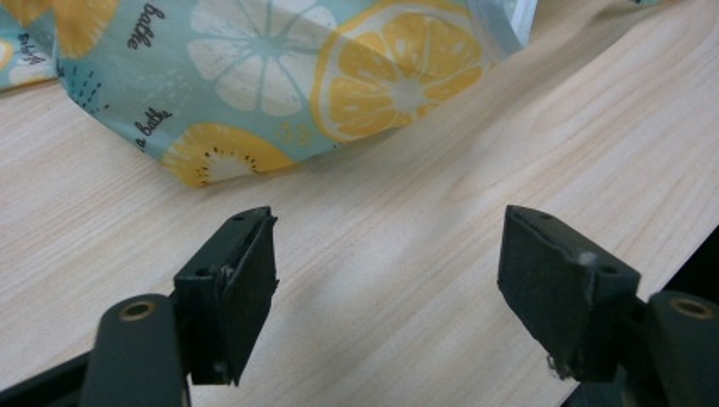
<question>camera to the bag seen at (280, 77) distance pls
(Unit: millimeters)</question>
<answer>107 mm from the camera.</answer>
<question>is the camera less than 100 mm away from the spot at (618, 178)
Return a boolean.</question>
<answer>false</answer>
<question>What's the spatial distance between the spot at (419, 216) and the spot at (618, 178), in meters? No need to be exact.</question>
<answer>That's roughly 0.08 m.</answer>
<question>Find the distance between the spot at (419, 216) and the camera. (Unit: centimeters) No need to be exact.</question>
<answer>Looks like 14 cm.</answer>
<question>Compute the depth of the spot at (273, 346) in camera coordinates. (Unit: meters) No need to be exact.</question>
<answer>I'd say 0.12 m.</answer>
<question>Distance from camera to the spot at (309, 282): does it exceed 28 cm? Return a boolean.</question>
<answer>false</answer>
